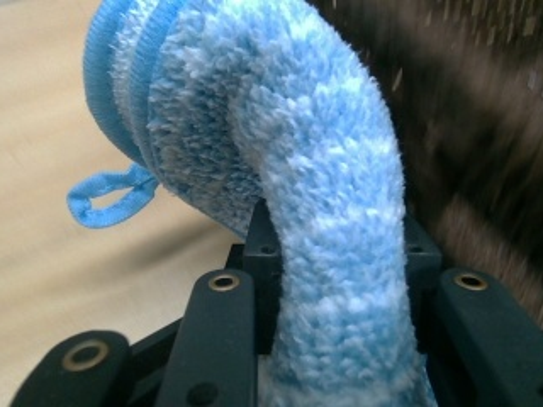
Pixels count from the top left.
proximity winner the point at <518, 306> vs the point at <44, 317>	the point at <518, 306>
closer to camera (the fluffy blue cloth @ <302, 170> vs the point at <72, 58>)	the fluffy blue cloth @ <302, 170>
greater camera distance (the point at <357, 375>, the point at <170, 228>)	the point at <170, 228>
